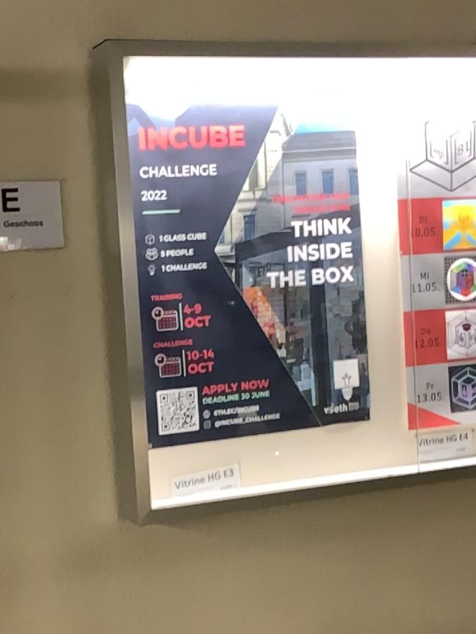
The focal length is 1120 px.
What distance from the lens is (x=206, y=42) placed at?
145 inches

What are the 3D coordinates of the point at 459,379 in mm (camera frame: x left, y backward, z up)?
(-786, -4066, -222)

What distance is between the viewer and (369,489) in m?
3.98

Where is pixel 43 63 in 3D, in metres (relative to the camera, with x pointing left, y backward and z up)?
(0.60, -3.44, 0.78)

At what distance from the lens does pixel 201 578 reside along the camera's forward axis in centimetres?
370

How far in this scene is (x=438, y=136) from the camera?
401 centimetres

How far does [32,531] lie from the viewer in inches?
136

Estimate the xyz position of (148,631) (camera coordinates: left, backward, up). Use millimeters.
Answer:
(291, -3623, -1028)

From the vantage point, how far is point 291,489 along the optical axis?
12.4 feet

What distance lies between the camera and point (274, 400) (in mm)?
3755

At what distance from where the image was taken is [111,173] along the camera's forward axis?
3.51 m

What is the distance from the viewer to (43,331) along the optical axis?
346 centimetres
